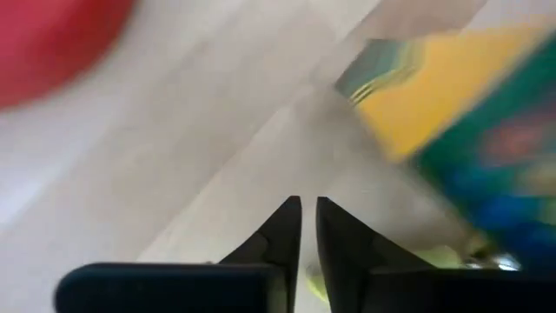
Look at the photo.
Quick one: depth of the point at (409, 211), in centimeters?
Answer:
Roughly 16.2 centimeters.
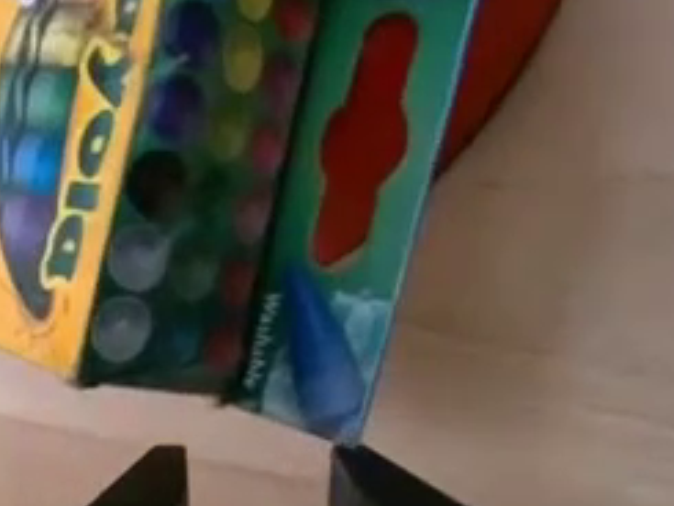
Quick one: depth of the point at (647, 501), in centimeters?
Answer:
Roughly 11.7 centimeters.
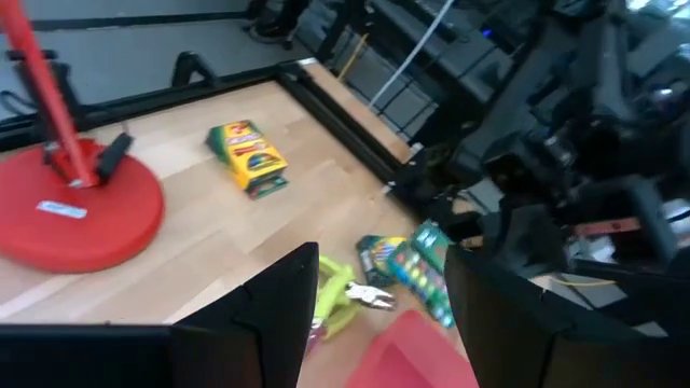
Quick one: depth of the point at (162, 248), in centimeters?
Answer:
Roughly 38.2 centimeters.
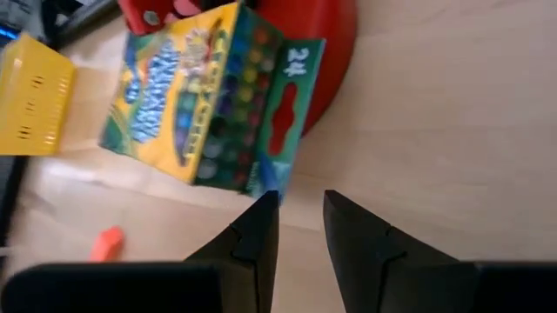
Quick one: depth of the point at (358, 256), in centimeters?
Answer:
Roughly 7.2 centimeters.
